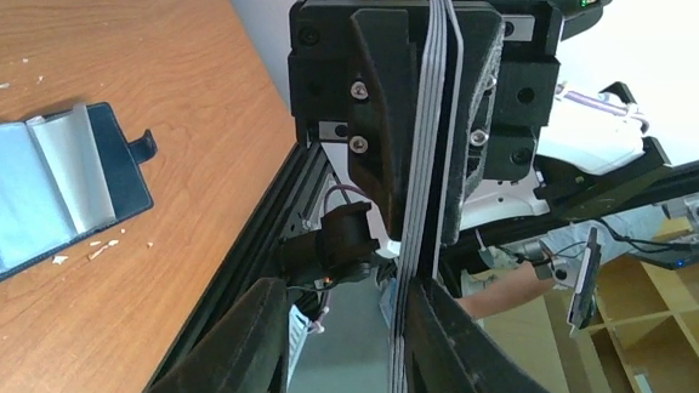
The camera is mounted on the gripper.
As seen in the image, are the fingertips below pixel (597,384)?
no
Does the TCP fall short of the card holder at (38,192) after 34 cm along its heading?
no
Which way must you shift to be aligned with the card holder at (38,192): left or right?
left
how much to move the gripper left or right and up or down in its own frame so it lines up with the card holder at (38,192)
left by 22.2 cm; down by 11.1 cm
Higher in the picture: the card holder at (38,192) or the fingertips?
the card holder at (38,192)
